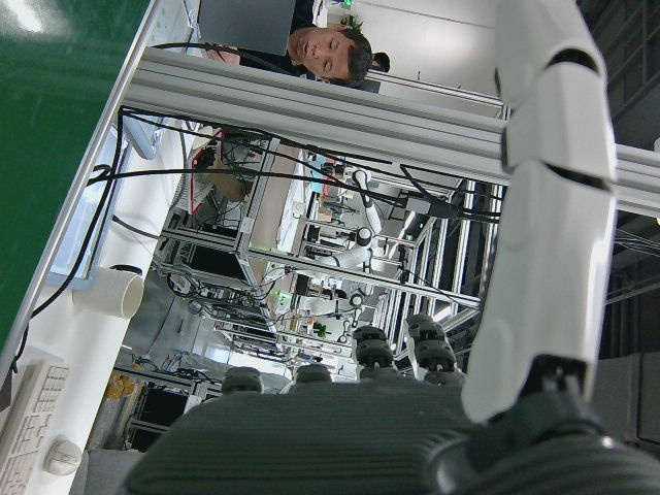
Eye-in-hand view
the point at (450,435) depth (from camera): 9.1 cm
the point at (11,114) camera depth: 23.5 cm
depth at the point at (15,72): 23.2 cm
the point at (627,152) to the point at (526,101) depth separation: 36.7 cm
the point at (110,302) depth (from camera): 85.1 cm
